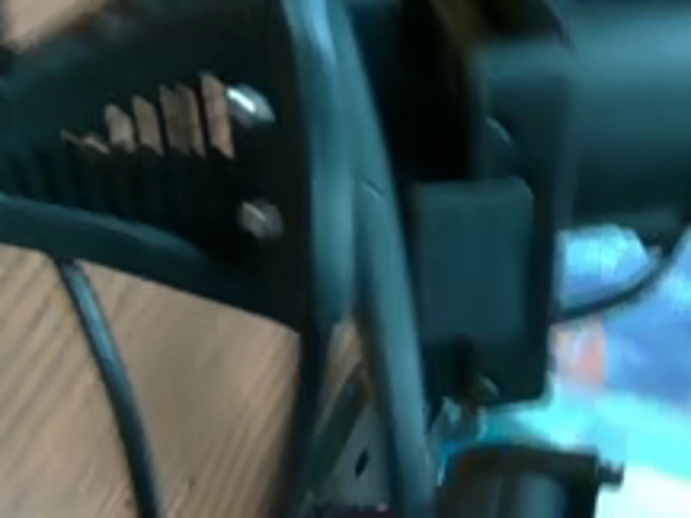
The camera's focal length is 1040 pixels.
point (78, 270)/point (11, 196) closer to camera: point (11, 196)
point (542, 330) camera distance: 15.6 cm
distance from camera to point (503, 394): 16.2 cm
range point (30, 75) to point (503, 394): 9.1 cm
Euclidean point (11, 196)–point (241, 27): 5.4 cm
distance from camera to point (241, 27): 15.3 cm
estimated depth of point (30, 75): 16.6 cm
